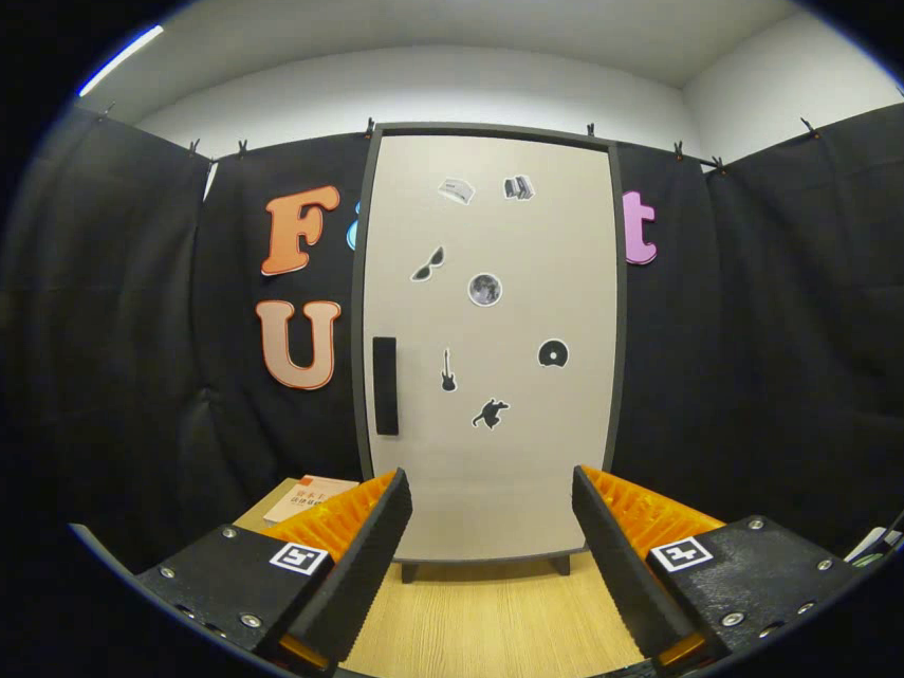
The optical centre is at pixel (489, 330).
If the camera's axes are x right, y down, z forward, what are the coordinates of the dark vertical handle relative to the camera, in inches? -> [-5.2, 3.2, 16.6]
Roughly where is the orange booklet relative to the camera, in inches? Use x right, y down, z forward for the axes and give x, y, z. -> [-18.2, 19.2, 27.6]
